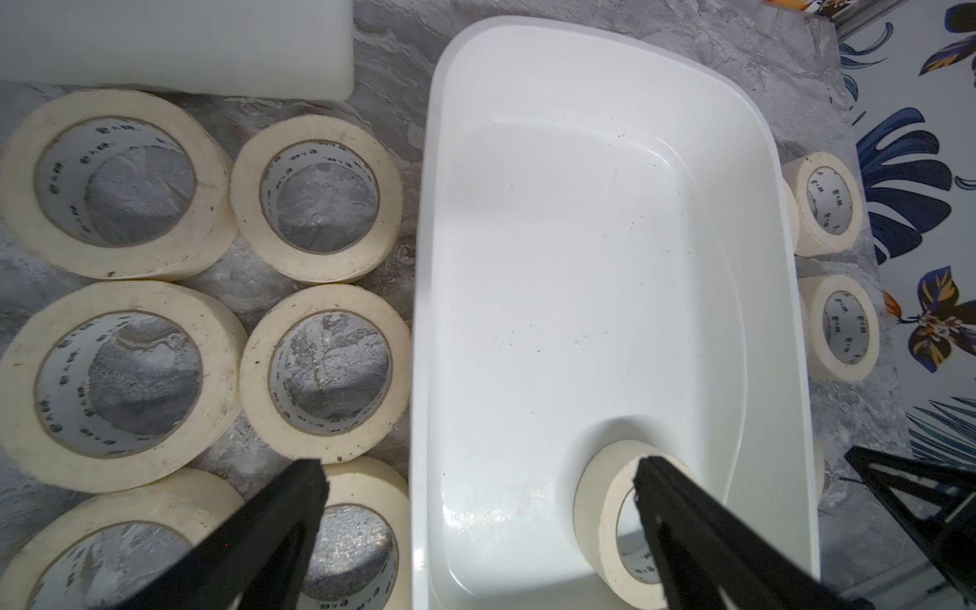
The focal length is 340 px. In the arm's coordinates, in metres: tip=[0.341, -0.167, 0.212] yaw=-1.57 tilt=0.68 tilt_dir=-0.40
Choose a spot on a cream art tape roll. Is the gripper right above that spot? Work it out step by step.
Cream art tape roll: at (89, 125)
Going straight down, the gripper lands at: (423, 407)
Offset right in the image ≈ -0.207 m
Offset up in the image ≈ 0.162 m
Image right, in the arm's axes = (cos(yaw), sin(yaw)) = (cos(-1.57), sin(-1.57)) = (0.001, -1.000)
Image up, in the arm's axes = (-sin(yaw), cos(yaw)) = (1.000, 0.001)
Move = offset right × image right + offset up × image up = -0.207 × (0.001, -1.000) + 0.162 × (1.000, 0.001) = (0.162, 0.207) m
Target = tip + move = (0.341, -0.167) + (0.162, 0.207) = (0.503, 0.040) m
Length of the move = √(0.162² + 0.207²) = 0.263 m
Lined up (within 0.02 m)? 0.263 ≥ 0.02, so no
